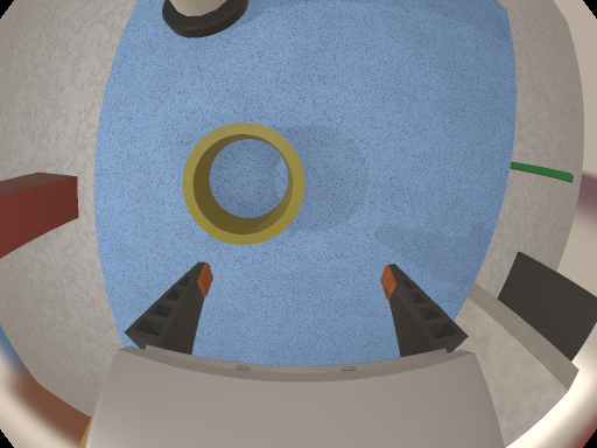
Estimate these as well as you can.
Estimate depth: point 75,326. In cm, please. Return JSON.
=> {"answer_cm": 108.4}
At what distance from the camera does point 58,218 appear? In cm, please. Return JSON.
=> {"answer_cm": 70.0}
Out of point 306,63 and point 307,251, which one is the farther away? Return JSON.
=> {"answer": "point 307,251"}
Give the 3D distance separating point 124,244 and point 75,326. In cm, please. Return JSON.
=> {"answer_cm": 207.8}
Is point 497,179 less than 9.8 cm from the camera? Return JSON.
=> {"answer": false}
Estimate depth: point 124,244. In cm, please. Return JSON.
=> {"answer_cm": 20.6}
